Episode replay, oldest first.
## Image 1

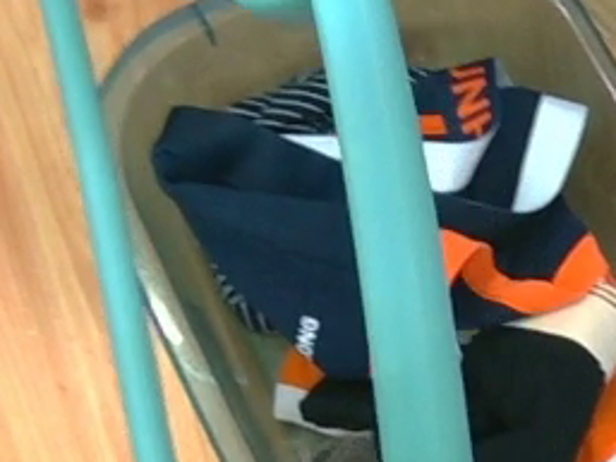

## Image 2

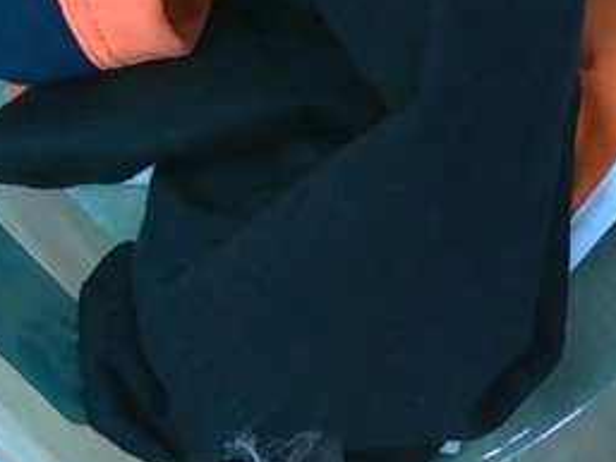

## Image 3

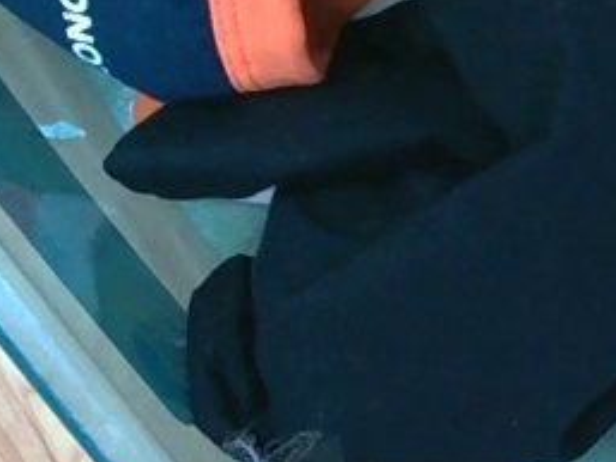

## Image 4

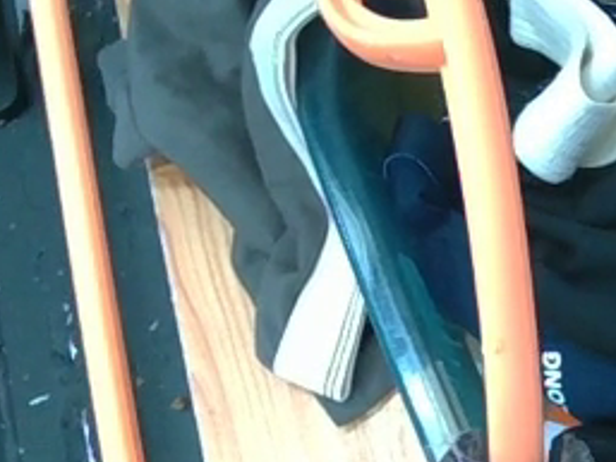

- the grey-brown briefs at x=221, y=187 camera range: 45.5 centimeters.
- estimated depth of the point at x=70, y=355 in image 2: 26.2 centimeters.
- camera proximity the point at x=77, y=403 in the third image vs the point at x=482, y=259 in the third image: The point at x=482, y=259 in the third image.
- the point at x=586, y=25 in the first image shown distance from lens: 51.3 centimeters.
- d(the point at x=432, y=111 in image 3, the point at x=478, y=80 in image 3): 1.5 centimeters.
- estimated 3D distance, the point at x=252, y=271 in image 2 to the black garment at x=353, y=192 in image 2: 2.6 centimeters.
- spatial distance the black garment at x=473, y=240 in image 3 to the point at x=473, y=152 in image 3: 2.9 centimeters.
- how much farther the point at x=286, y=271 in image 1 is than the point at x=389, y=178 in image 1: 35.0 centimeters.
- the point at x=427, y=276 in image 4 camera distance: 37.3 centimeters.
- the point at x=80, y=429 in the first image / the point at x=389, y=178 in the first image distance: 45.1 centimeters.
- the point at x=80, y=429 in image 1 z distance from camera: 53.5 centimeters.
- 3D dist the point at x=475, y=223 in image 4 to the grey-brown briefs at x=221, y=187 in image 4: 32.7 centimeters.
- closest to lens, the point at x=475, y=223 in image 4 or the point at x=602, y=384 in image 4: The point at x=475, y=223 in image 4.
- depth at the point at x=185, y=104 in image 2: 22.9 centimeters.
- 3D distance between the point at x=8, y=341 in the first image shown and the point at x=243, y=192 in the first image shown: 15.6 centimeters.
